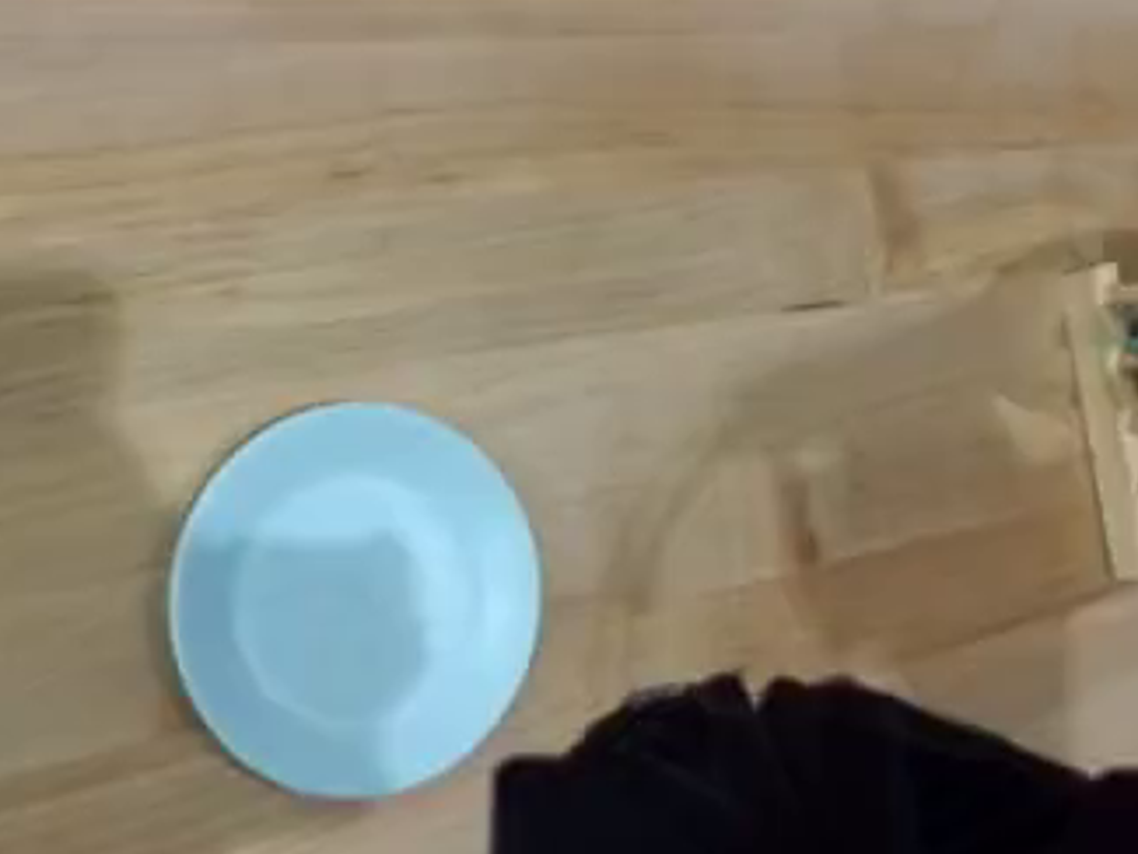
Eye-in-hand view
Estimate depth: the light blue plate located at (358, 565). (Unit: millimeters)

372 mm

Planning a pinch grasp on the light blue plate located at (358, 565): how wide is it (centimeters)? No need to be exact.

11 cm

